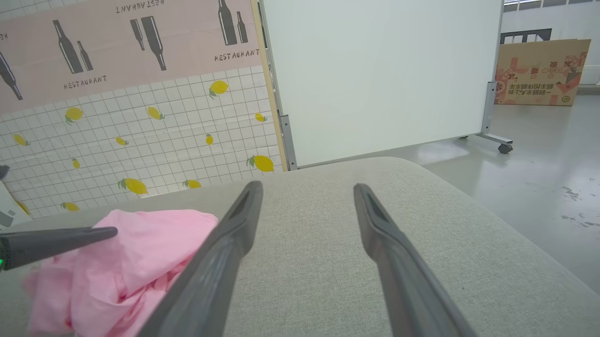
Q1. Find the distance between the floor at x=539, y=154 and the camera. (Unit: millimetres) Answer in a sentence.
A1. The depth is 1067 millimetres.

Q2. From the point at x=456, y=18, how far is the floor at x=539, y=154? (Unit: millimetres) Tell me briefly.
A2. Approximately 753 millimetres.

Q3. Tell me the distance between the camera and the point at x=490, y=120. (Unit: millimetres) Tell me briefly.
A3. Approximately 1217 millimetres.

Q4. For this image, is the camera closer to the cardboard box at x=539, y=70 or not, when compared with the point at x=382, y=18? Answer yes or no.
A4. no

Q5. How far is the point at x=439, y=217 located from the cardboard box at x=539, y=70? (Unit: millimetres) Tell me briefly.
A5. Best guess: 2188 millimetres.

